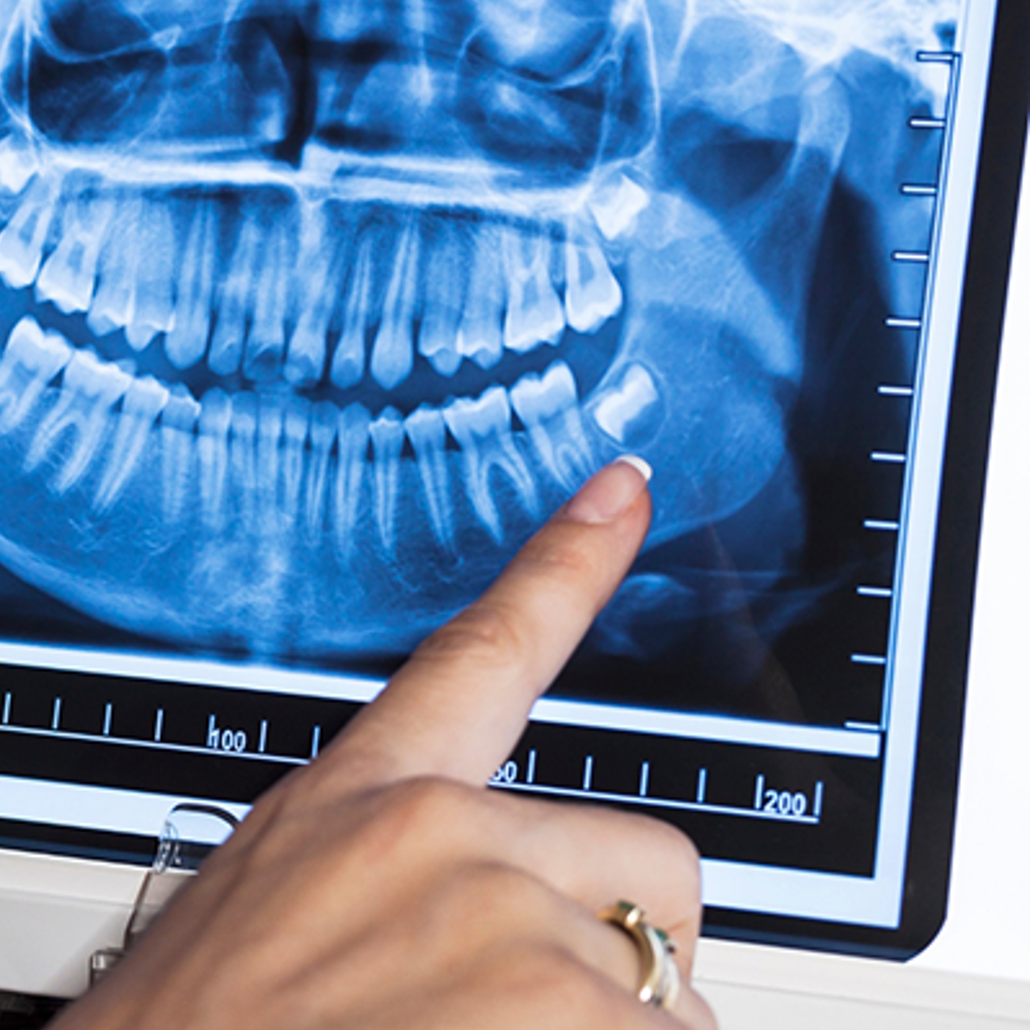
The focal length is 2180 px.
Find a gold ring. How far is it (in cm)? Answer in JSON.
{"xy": [649, 953], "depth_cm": 31.5}
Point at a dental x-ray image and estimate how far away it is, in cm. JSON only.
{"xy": [331, 256], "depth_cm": 45.6}
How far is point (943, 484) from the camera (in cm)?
42.6
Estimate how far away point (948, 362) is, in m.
0.428
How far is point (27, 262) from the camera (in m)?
0.471
